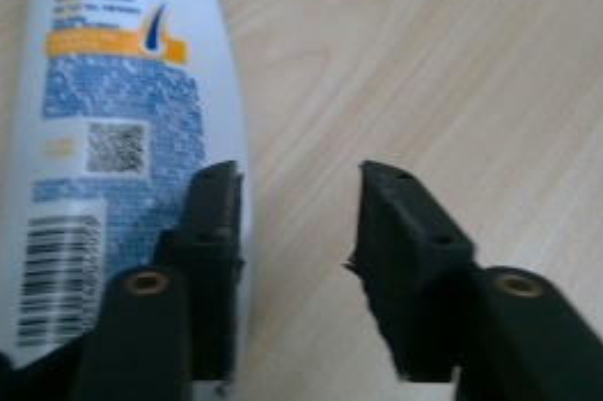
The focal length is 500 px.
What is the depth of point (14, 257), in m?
0.110
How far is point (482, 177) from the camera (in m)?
0.163
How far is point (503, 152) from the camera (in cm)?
16.8
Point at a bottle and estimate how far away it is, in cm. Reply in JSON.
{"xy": [115, 124], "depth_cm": 11.8}
